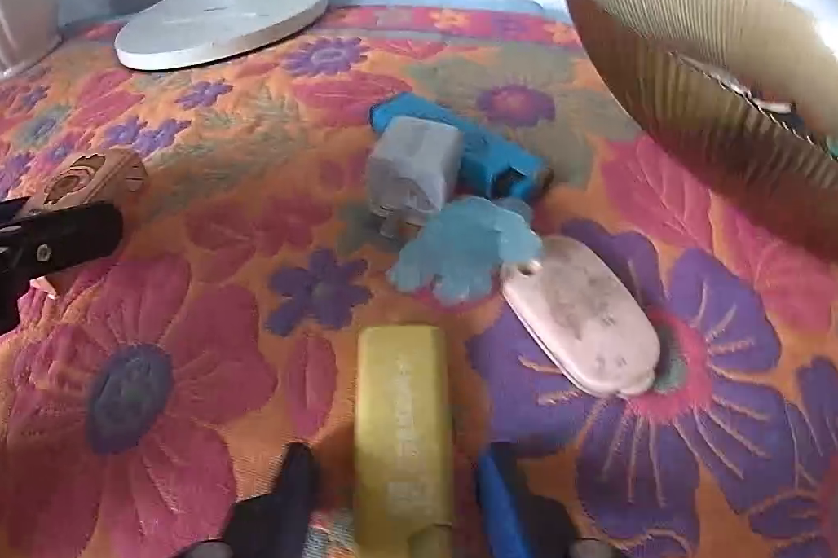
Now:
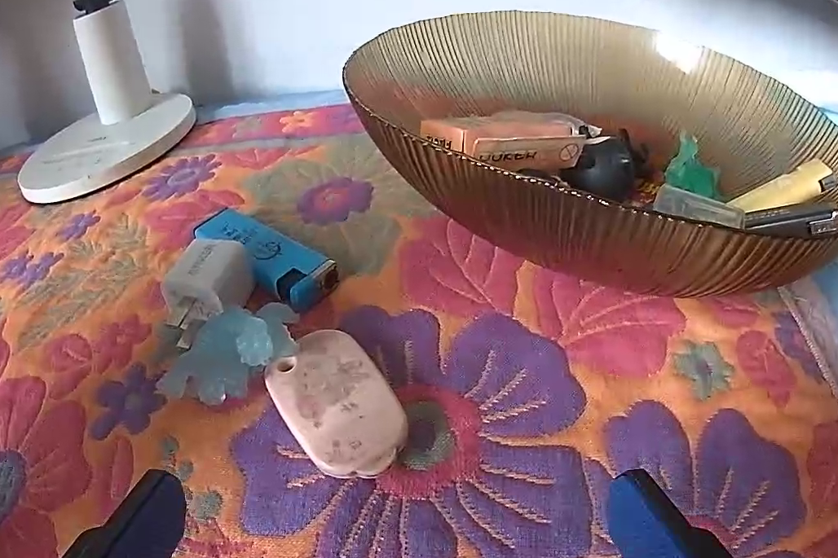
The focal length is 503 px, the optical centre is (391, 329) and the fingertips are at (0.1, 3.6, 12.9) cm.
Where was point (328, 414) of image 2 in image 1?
[588, 326]
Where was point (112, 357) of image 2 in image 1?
[284, 238]
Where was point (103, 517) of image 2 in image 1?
[303, 433]
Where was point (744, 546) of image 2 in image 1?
out of view
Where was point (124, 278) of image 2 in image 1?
[281, 152]
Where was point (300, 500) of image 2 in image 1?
[554, 418]
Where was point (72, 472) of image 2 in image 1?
[245, 374]
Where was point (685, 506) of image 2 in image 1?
out of view
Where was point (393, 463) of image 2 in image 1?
[650, 384]
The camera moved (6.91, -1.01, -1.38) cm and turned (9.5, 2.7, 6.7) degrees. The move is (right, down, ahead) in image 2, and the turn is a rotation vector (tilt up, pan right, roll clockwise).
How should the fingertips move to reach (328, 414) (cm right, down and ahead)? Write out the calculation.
Match in image 1: (588, 326)
Lens distortion: small
Corrected for the turn = (588, 326) rotated by (-9.5, -2.7, -6.7) degrees = (566, 388)
Parallax in x = 566 - 328 = 238 px
Pixels from centre = 566 - 391 = 175 px
Depth = (focal length * move right - pixels from centre * move ahead) / parallax = (503 * 6.91 - 175 * (-1.38)) / 238 = (3475.73 - (-241.5)) / 238 = 3717.23 / 238 = 15.6 cm
Right of the camera = (x - centre x) * depth / focal length = (328 - 391) * 15.6 / 503 = -2.0 cm
Down from the camera = (y - centre y) * depth / focal length = (414 - 329) * 15.6 / 503 = 2.6 cm
Offset = (right, down, depth) - fingertips = (-2.0, 2.6, 15.6) - (0.1, 3.6, 12.9) = (-2.1, -1.0, 2.7) cm
If I closed now, would that point be between the fingertips? no
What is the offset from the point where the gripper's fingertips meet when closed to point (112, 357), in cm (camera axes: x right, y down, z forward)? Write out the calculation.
Match in image 1: (284, 238)
Lens distortion: too large to triangulate
Estimated depth: about 18.6 cm
Right of the camera: about -11.6 cm
Down from the camera: about 1.1 cm
Offset = (right, down, depth) - fingertips = (-11.6, 1.1, 18.6) - (0.1, 3.6, 12.9) = (-11.7, -2.5, 5.7) cm
If I closed now, would that point be between the fingertips? no
